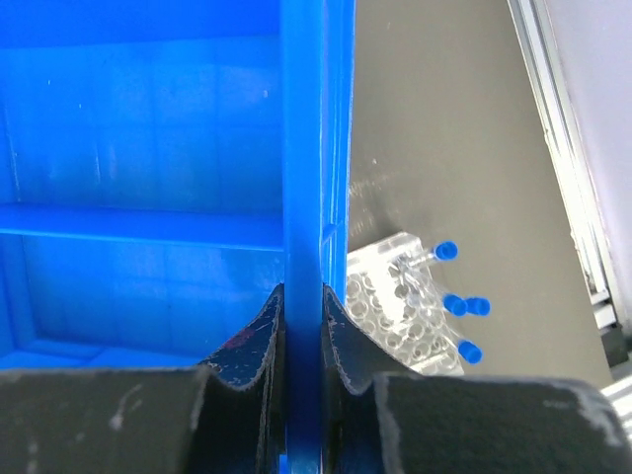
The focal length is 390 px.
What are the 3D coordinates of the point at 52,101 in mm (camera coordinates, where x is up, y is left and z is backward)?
(61, 115, -167)

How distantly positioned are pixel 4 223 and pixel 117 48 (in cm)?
8.2

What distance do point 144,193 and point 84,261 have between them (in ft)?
0.157

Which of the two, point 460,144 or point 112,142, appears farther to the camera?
point 460,144

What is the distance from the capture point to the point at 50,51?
0.164m

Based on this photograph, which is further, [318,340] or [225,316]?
[225,316]

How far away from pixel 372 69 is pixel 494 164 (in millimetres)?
139

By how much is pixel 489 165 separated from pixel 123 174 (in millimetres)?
303

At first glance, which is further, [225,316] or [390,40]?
[390,40]

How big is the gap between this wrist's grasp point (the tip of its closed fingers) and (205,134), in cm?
8.0

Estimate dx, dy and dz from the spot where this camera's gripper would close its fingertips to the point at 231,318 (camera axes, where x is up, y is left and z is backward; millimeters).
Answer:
(-19, 38, -43)

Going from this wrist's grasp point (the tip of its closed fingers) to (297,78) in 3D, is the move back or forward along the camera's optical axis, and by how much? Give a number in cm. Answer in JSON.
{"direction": "back", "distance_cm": 6.7}

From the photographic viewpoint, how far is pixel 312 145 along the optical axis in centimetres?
8.7

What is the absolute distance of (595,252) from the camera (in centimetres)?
38.0

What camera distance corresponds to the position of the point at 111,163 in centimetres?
16.9

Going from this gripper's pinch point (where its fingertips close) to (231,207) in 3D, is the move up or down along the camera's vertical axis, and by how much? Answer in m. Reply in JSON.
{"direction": "up", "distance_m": 0.034}

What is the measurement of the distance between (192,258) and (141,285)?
2.9cm

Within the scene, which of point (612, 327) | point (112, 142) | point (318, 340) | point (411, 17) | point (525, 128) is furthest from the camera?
point (612, 327)

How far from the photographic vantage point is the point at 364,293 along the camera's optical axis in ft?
1.148

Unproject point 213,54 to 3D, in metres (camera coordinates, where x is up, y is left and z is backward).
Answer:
(0.077, 0.042, -0.159)

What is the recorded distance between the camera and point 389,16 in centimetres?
31.7

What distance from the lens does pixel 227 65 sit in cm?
16.0

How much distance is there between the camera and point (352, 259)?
0.332m

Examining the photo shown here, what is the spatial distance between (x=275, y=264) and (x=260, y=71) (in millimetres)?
85

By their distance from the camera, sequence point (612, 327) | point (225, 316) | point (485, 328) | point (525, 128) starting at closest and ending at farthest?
point (225, 316)
point (525, 128)
point (485, 328)
point (612, 327)

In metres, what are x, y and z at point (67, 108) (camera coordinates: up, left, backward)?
(0.058, 0.108, -0.167)

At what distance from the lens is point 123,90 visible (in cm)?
16.2
